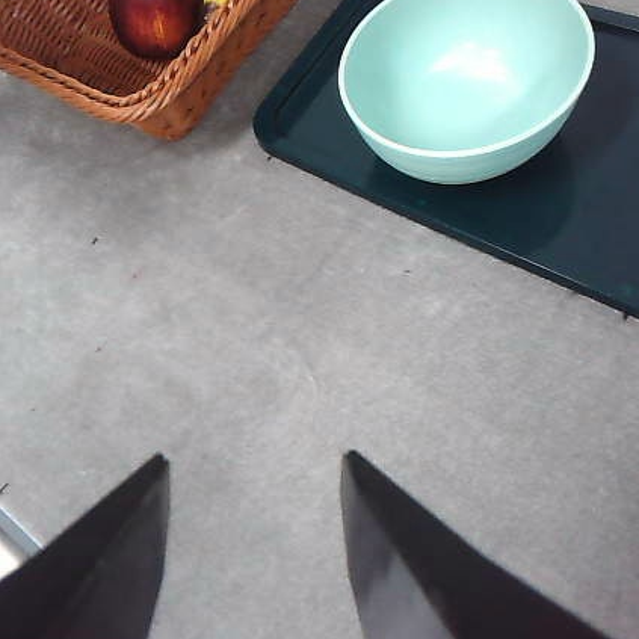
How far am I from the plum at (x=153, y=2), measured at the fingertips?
~38.0cm
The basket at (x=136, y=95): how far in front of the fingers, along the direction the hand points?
~30.0cm
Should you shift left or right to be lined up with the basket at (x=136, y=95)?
left
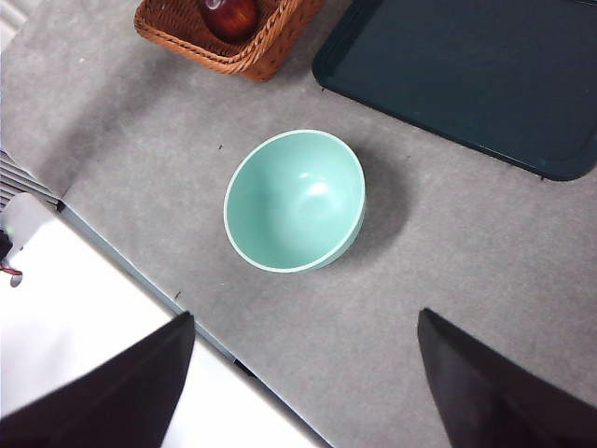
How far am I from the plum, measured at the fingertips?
~41.4cm
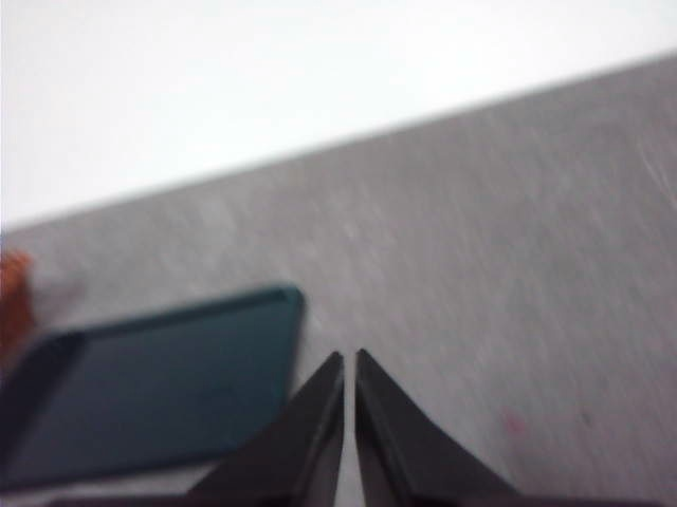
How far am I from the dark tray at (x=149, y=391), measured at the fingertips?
~28.4cm
